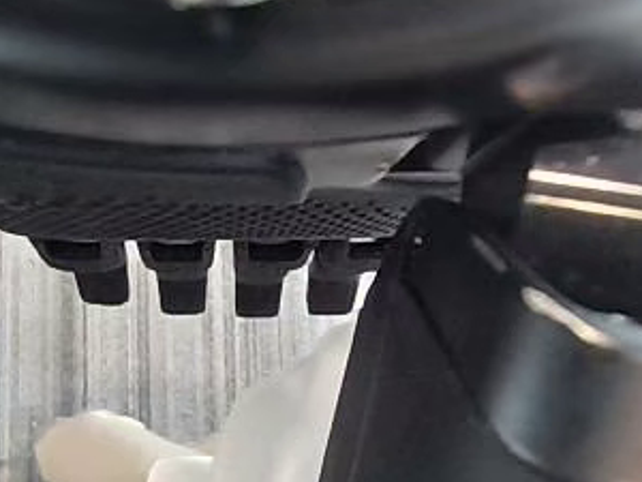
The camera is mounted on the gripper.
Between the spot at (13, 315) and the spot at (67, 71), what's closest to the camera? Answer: spot at (67, 71)
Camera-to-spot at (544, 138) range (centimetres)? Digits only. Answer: 5.5
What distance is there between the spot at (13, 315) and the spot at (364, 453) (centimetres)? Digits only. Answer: 57.1
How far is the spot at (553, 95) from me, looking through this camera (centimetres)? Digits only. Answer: 5.4
